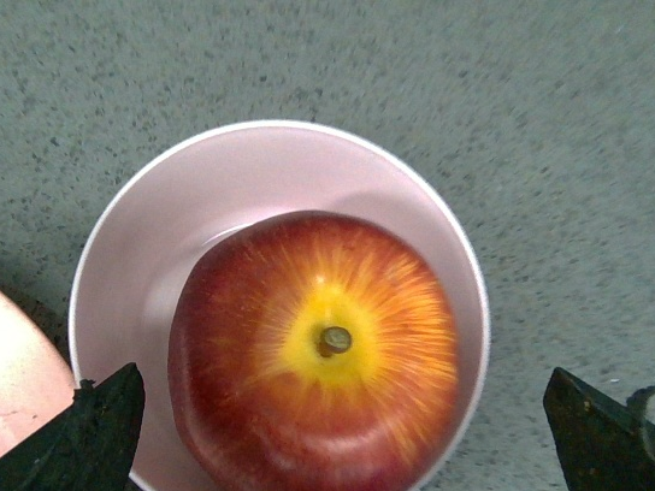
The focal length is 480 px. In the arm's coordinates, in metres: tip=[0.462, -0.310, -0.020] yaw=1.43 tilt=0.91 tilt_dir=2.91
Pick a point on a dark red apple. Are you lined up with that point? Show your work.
Dark red apple: pixel (314, 361)
Where the gripper would land if it went straight down: (343, 383)
Gap right in the picture: about -0.007 m
Gap up in the picture: about 0.004 m
Picture right, in the arm's axes = (cos(yaw), sin(yaw)) = (cos(1.43), sin(1.43)) = (0.140, 0.990)
Picture up, in the arm's axes = (-sin(yaw), cos(yaw)) = (-0.990, 0.140)
Move = gap right * picture right + gap up * picture up = -0.007 * (0.140, 0.990) + 0.004 * (-0.990, 0.140) = (-0.005, -0.006) m
Goal = tip + move = (0.462, -0.310) + (-0.005, -0.006) = (0.457, -0.316) m
Distance to move = sqrt((-0.005)^2 + (-0.006)^2) = 0.008 m
Lined up (within 0.02 m)? 0.008 < 0.02, so yes
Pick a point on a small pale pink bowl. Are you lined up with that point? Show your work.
Small pale pink bowl: pixel (151, 240)
Where the gripper would land if it went straight down: (343, 383)
Gap right in the picture: about -0.050 m
Gap up in the picture: about 0.048 m
Picture right, in the arm's axes = (cos(yaw), sin(yaw)) = (cos(1.43), sin(1.43)) = (0.140, 0.990)
Picture up, in the arm's axes = (-sin(yaw), cos(yaw)) = (-0.990, 0.140)
Move = gap right * picture right + gap up * picture up = -0.050 * (0.140, 0.990) + 0.048 * (-0.990, 0.140) = (-0.055, -0.043) m
Goal = tip + move = (0.462, -0.310) + (-0.055, -0.043) = (0.407, -0.353) m
Distance to move = sqrt((-0.055)^2 + (-0.043)^2) = 0.070 m
Lined up (within 0.02 m)? 0.070 >= 0.02, so no
